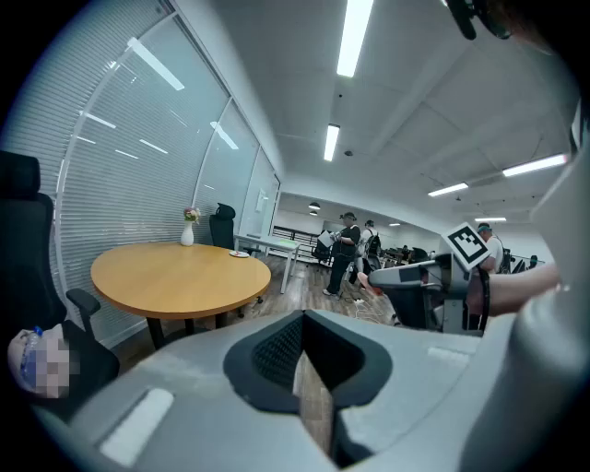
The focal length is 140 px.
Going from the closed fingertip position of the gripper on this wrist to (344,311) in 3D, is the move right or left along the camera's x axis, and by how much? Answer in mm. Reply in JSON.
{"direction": "right", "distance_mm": 714}

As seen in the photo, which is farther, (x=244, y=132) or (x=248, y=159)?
(x=248, y=159)

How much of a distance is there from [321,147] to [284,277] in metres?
3.684

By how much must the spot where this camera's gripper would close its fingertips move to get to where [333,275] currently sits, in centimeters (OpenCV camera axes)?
(66.0, 65.1, 241.2)

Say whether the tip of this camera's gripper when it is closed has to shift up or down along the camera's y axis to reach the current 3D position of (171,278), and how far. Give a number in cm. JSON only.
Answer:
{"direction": "down", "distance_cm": 11.8}

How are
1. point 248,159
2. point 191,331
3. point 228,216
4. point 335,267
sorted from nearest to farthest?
point 191,331
point 228,216
point 248,159
point 335,267

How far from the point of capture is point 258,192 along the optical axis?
2738 millimetres

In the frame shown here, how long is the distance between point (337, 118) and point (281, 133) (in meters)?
1.399

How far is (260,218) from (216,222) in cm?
184.1

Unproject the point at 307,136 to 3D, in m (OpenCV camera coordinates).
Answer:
(0.265, -2.750, 3.297)

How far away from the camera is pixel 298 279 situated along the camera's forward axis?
2.922m

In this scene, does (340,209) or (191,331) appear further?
(340,209)

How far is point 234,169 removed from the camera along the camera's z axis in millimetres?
1729

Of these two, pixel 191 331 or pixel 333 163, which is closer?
pixel 191 331

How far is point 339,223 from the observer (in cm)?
495.4

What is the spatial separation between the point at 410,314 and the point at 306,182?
4.524m

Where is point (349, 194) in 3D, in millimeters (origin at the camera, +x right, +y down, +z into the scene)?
(1673, -1407, 4204)

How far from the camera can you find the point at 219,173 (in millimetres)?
1464

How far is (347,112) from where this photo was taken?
220.0cm

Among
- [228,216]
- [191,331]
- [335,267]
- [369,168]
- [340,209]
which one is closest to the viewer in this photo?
[191,331]

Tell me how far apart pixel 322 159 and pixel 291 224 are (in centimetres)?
247.0

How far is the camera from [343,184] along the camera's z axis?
13.799ft

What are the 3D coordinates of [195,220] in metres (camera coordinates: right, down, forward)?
(-0.805, -0.135, 0.955)

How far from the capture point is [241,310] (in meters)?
1.361

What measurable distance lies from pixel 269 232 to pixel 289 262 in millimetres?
2363

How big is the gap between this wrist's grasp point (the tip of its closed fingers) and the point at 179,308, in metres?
0.452

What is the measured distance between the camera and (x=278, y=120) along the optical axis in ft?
8.549
